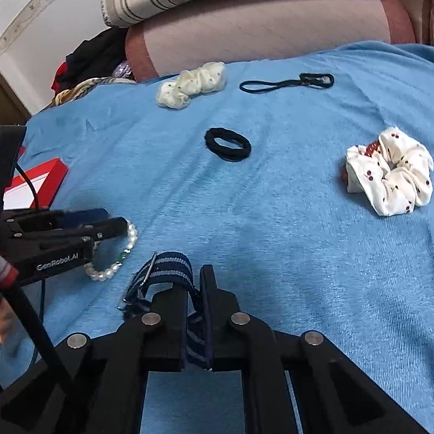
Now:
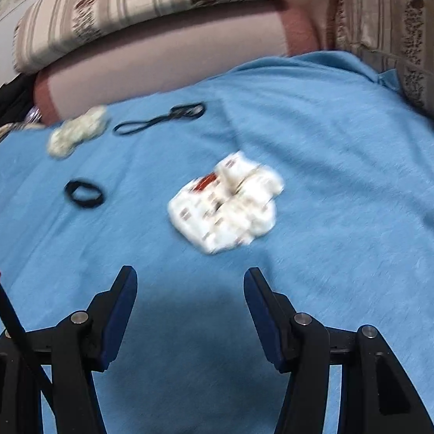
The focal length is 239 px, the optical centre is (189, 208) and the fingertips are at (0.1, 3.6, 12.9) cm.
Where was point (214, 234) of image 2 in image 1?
[387, 199]
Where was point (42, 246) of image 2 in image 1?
[177, 196]
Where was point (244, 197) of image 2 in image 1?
[411, 169]
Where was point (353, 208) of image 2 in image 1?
out of view
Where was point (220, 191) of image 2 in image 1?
[383, 160]
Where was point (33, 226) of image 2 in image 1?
[156, 175]
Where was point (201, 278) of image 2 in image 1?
[379, 240]
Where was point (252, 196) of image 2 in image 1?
[418, 169]
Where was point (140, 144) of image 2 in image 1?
[275, 103]
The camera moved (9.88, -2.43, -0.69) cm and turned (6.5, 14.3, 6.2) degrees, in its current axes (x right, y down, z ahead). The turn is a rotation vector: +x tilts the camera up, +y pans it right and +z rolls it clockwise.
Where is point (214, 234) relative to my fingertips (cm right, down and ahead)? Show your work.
Same point in image 1: (387, 199)
Lens distortion: too large to triangulate
Estimated depth ≈ 18.1 cm
Right of the camera = (x − centre x) × depth ÷ focal length = (214 − 189) × 18.1 ÷ 239 = 1.9 cm
Down from the camera = (y − centre y) × depth ÷ focal length = (234 − 208) × 18.1 ÷ 239 = 2.0 cm
Offset = (right, down, depth) − fingertips = (1.9, 2.0, 18.1) − (0.1, 3.6, 12.9) = (1.8, -1.6, 5.2) cm
Would the fingertips close on that exact spot? no
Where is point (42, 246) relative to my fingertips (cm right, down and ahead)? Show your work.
Same point in image 1: (177, 196)
Lens distortion: too large to triangulate
Estimated depth ≈ 23.8 cm
Right of the camera ≈ -17.2 cm
Down from the camera ≈ 4.4 cm
Offset = (right, down, depth) − fingertips = (-17.2, 4.4, 23.8) − (0.1, 3.6, 12.9) = (-17.3, 0.8, 10.9) cm
Would the fingertips close on that exact spot? no
